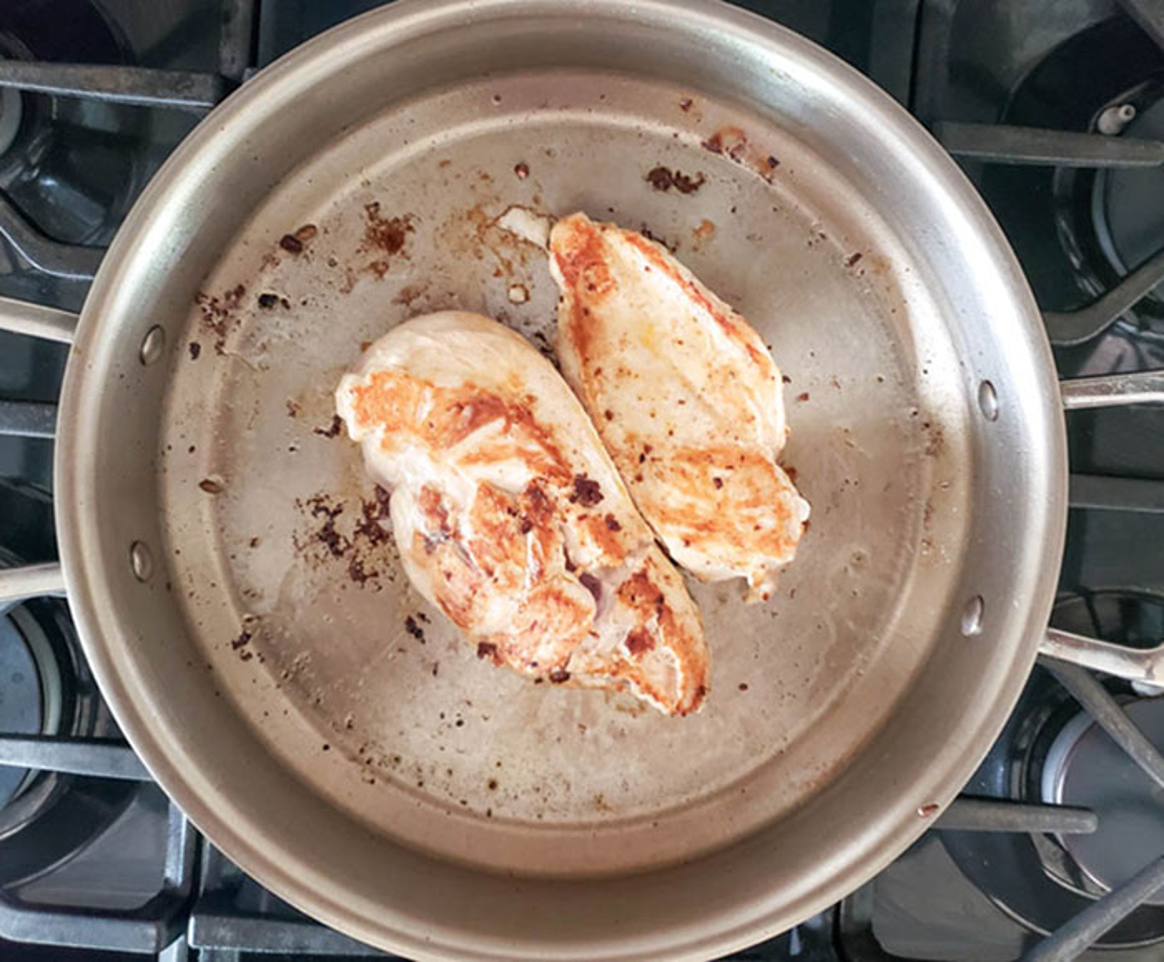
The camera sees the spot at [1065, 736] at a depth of 518mm.
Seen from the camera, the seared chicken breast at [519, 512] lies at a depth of 477mm.
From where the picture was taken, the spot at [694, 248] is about 530mm away.
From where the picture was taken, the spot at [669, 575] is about 499mm away.
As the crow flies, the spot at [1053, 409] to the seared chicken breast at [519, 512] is 189mm.
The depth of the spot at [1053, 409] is 480mm.
